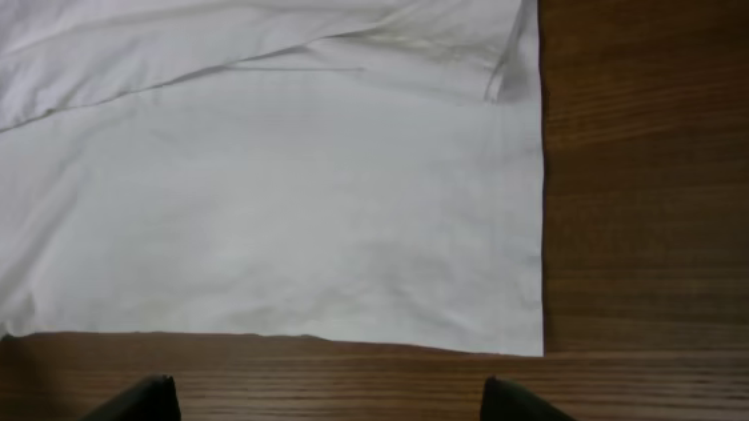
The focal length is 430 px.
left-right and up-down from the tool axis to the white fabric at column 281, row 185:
34 mm left / 20 mm down
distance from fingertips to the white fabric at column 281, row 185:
219 mm
